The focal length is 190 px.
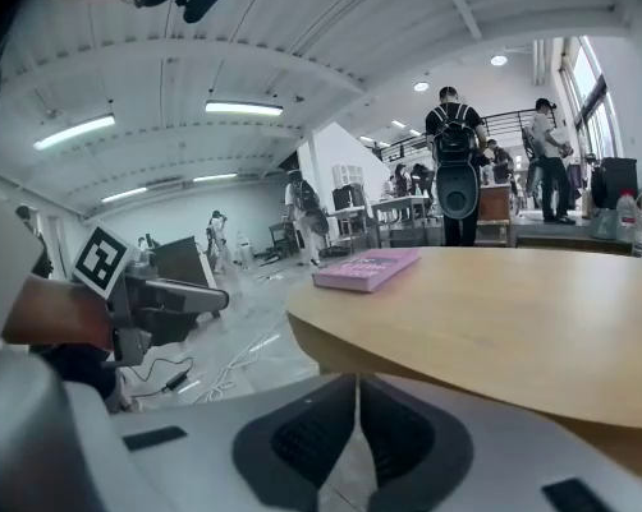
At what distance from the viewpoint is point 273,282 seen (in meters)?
2.53

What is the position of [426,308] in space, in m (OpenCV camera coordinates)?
(0.143, 0.071, 0.230)

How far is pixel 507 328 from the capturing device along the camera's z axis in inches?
5.37

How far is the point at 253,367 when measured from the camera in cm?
88.0

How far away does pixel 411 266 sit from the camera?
0.42 metres

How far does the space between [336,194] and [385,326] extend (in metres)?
4.17

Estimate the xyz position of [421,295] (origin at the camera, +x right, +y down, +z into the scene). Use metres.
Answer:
(0.156, 0.061, 0.269)

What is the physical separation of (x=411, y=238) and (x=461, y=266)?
258.3 cm

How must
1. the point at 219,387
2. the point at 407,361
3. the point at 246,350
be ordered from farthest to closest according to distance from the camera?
1. the point at 246,350
2. the point at 219,387
3. the point at 407,361

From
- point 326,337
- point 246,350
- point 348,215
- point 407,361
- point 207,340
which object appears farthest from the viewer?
point 348,215

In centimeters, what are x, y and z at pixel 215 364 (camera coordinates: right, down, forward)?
(-62.5, 59.6, 96.1)

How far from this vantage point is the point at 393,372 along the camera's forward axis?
0.504 feet

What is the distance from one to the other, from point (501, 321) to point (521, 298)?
0.08 metres

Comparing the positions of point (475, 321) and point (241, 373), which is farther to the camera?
point (241, 373)

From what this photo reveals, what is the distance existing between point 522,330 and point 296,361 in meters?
0.92

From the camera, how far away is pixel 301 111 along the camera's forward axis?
3.44 metres

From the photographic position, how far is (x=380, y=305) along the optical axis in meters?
0.27

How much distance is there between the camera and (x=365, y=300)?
0.994 feet

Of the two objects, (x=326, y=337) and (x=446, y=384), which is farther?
(x=326, y=337)

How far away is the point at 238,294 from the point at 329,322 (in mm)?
2373

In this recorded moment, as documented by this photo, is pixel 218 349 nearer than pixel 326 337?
No

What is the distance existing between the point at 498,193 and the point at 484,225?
43.6cm

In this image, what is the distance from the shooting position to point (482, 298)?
0.21 meters
